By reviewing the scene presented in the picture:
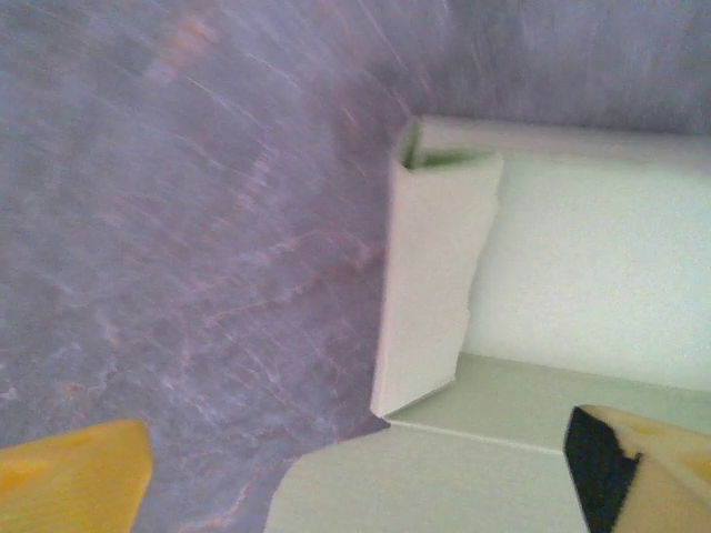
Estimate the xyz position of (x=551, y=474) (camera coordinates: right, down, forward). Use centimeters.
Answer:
(7.1, 7.3, 15.2)

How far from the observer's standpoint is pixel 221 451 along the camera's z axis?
0.279 m

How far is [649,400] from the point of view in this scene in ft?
0.576

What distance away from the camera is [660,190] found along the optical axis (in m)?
0.141

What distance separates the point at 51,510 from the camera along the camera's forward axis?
67mm

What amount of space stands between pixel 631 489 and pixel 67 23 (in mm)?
212

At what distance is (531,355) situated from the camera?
0.186 metres

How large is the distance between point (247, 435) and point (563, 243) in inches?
8.14

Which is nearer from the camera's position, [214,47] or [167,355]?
[214,47]

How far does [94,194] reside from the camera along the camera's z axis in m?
0.193

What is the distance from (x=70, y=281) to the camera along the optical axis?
0.742 feet

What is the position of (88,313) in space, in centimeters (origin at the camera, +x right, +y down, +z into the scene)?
(-14.3, 2.5, 23.7)

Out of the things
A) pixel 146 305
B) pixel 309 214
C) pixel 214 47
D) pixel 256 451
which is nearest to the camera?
pixel 214 47

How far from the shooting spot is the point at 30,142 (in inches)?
7.33

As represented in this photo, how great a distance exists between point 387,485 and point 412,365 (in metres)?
0.043

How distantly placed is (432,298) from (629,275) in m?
0.076

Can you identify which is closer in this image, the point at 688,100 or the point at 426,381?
the point at 688,100

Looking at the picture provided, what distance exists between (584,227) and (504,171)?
0.115ft

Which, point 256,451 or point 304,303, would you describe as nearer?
point 304,303

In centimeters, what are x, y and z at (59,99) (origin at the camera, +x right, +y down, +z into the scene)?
(-11.6, -6.7, 17.2)

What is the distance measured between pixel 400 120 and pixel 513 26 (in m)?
0.043

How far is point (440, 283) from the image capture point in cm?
14.3

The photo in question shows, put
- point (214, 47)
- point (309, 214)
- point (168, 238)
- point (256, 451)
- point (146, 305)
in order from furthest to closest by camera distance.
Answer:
point (256, 451)
point (146, 305)
point (168, 238)
point (309, 214)
point (214, 47)
